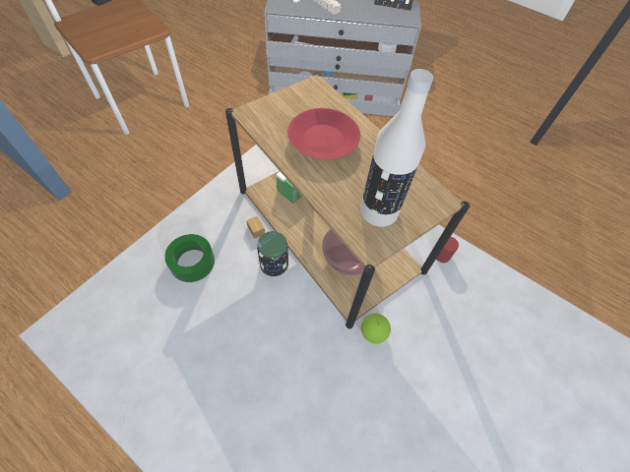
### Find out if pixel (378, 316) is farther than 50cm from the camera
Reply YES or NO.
YES.

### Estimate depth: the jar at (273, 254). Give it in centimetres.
91.0

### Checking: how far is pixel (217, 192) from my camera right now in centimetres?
114.0

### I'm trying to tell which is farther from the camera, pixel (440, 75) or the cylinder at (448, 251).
pixel (440, 75)

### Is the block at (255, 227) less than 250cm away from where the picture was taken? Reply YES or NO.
YES.

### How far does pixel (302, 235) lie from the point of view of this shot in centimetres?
106.0

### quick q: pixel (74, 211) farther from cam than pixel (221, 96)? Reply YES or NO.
NO.

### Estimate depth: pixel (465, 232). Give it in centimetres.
191.2

